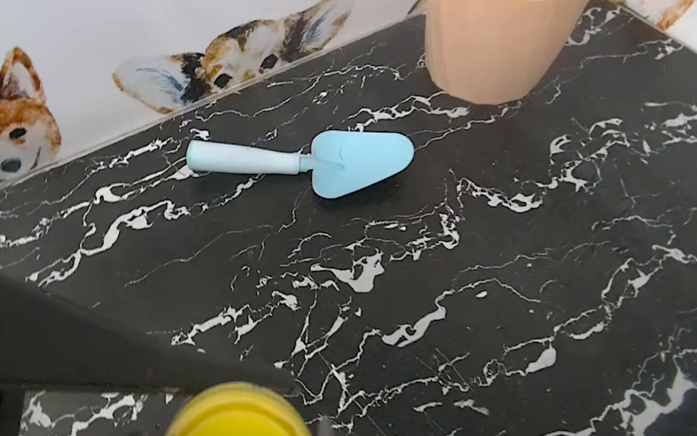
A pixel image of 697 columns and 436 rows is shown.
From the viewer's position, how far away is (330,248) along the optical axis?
406 mm

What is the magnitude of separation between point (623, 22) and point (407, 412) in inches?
17.76

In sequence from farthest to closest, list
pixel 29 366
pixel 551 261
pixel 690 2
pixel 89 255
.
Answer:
pixel 690 2 > pixel 551 261 > pixel 89 255 > pixel 29 366

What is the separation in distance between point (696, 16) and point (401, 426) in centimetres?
50.6

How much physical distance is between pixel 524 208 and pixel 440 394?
16.3 centimetres

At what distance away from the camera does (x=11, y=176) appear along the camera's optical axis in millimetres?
467

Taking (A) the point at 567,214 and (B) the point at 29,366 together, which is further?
(A) the point at 567,214

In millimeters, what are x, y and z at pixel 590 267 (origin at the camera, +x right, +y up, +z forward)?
(171, -31, 417)

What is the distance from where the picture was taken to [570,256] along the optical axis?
42.0 centimetres

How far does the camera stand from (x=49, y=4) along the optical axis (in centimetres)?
37.6

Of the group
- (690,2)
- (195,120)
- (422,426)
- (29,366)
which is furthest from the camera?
(690,2)

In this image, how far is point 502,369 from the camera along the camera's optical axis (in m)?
0.37

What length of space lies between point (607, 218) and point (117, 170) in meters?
0.41

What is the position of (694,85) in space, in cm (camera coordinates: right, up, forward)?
(30.8, 11.8, 52.7)

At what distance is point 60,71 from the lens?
1.389 ft

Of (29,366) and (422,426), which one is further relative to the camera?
(422,426)

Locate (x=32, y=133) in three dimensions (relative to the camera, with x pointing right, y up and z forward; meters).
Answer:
(-0.323, 0.080, 0.450)

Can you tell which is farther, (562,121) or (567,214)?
(562,121)

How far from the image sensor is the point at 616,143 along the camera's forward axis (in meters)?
0.48

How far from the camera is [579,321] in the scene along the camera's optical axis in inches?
15.48

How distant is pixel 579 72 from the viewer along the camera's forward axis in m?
0.53

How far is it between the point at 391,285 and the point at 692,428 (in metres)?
0.19

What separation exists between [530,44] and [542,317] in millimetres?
198
